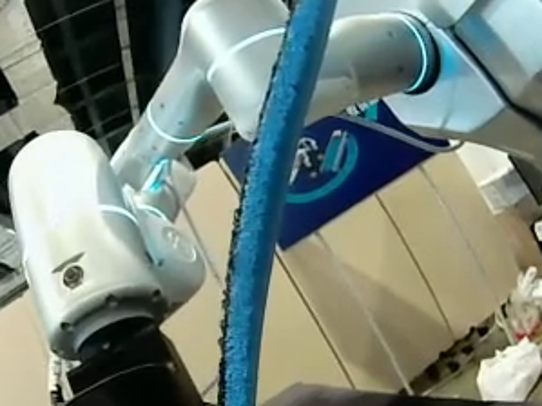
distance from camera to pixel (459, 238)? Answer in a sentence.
Pixel (459, 238) sits 251.7 centimeters from the camera.

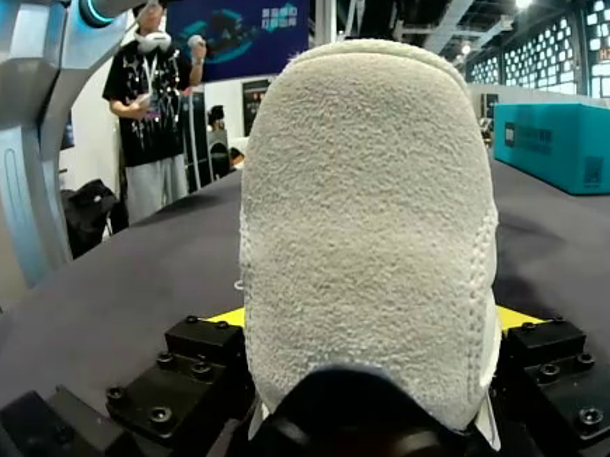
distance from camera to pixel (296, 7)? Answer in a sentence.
Pixel (296, 7) sits 154.9 centimeters from the camera.

